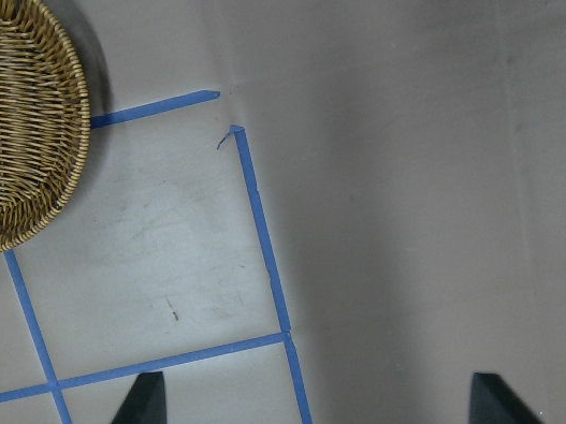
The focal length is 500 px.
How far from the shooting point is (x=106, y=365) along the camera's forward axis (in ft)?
1.581

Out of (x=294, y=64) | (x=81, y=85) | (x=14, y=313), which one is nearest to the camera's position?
(x=81, y=85)

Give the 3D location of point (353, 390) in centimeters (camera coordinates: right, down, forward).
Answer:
(6.9, 17.5, 49.0)

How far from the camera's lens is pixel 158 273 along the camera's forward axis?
1.527 feet

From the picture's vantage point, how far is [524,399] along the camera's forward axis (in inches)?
19.50

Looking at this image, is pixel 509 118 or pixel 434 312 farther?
pixel 434 312

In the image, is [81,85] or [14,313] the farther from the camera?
[14,313]

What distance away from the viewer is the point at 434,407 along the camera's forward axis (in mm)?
495

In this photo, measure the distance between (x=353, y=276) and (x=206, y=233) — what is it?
0.142m

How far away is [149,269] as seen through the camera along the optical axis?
0.465 meters

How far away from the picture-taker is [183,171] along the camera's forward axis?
448 millimetres

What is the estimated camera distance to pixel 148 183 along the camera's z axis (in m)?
0.450

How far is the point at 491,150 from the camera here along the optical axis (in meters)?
0.450

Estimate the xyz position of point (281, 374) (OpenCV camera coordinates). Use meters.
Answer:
(-0.001, 0.158, 0.485)

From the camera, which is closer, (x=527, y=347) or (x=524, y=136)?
(x=524, y=136)

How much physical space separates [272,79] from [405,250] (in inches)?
7.69

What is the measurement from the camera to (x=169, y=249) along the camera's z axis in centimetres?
46.2

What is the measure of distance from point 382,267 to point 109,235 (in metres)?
0.255

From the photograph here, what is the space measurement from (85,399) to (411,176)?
1.253 ft

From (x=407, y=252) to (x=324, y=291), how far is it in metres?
0.084

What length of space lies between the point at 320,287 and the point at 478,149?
18.8 centimetres

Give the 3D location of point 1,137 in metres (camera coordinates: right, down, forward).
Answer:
(-0.246, -0.065, 0.434)

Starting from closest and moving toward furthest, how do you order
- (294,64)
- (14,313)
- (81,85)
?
(81,85) < (294,64) < (14,313)
